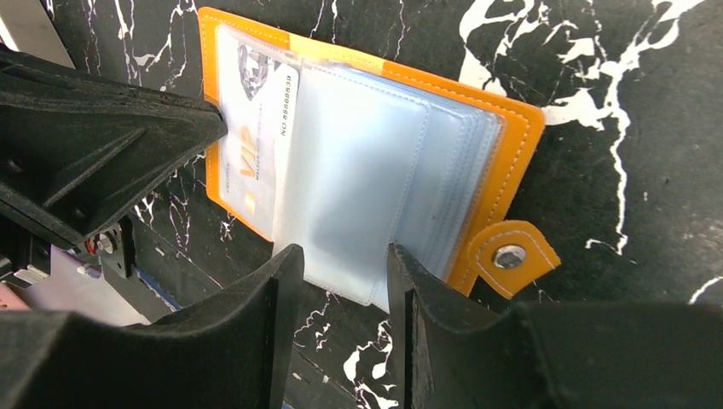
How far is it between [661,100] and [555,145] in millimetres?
28

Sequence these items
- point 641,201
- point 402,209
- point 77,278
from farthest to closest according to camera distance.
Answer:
1. point 77,278
2. point 402,209
3. point 641,201

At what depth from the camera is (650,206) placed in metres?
0.107

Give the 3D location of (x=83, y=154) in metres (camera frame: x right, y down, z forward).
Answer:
(-0.115, -0.022, 0.151)

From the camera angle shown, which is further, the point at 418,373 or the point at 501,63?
the point at 501,63

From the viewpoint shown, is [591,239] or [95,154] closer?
[591,239]

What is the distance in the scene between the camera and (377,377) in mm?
201

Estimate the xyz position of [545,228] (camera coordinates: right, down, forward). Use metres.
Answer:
(0.062, 0.007, 0.126)

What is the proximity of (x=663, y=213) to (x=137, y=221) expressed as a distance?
0.329 meters

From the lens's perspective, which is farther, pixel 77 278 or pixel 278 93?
pixel 77 278

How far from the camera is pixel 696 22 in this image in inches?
3.52

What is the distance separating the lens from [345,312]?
0.643 ft

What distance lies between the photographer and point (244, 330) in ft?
0.240

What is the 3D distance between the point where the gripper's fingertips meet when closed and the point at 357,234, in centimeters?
1.3

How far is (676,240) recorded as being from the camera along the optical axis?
10.7 cm

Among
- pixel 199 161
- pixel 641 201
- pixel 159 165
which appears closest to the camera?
pixel 641 201

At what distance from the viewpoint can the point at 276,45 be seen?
0.503ft

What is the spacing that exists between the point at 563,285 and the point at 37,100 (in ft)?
0.634

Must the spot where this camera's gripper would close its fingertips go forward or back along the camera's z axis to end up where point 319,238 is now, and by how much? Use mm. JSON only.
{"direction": "forward", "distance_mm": 20}

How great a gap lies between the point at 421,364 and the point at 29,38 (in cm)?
32.2

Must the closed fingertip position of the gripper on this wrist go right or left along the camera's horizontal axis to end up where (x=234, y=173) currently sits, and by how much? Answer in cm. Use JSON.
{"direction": "left", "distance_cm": 5.9}

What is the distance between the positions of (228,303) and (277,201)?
0.319ft

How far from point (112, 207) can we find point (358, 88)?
123 millimetres

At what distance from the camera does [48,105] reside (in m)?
0.128

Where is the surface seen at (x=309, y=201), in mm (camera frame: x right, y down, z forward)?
(-23, -3, 164)

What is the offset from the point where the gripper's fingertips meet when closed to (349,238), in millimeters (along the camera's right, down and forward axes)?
(2, -5, 12)

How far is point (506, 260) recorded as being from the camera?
4.95 inches
